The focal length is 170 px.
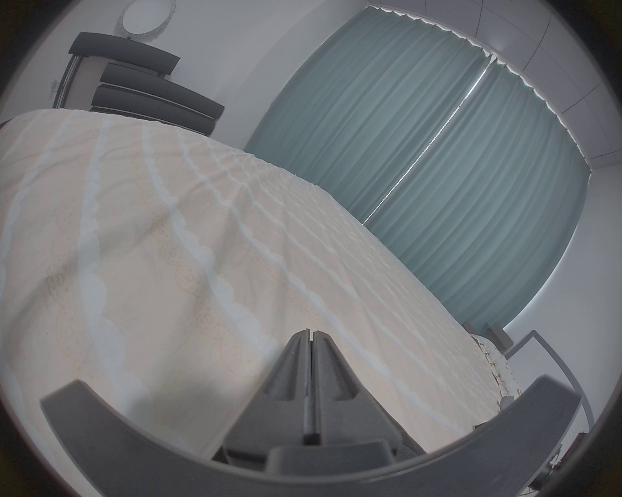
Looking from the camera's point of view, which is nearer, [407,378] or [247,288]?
[247,288]

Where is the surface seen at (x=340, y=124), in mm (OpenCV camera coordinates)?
(274, -1128, 1311)

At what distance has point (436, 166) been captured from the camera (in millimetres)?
1046

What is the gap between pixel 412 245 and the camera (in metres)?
1.23

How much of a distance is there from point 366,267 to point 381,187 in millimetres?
1152

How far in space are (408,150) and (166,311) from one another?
159.0 cm

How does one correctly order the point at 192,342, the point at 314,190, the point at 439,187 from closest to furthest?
the point at 192,342
the point at 314,190
the point at 439,187

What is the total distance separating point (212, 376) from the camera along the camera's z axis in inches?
2.42

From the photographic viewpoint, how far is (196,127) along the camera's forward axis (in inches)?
48.13

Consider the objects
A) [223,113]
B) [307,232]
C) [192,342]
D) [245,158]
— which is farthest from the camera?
[223,113]

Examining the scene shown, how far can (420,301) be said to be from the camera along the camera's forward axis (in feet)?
1.58

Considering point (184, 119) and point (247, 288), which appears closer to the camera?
point (247, 288)

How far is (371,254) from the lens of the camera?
496 mm

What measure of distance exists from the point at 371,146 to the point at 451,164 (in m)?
0.67

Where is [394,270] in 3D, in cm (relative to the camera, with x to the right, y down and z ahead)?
(31.0, 8.1, 57.5)

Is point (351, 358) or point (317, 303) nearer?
point (351, 358)

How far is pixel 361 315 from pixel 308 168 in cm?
157.2

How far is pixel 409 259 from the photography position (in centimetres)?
125.5

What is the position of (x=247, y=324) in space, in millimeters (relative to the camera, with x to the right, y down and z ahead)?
(-40, 48, 97)

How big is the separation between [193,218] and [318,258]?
6.45 inches

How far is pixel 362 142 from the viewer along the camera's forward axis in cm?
126.7

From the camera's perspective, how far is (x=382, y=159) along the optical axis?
1.22m

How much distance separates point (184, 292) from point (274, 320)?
6.2 cm
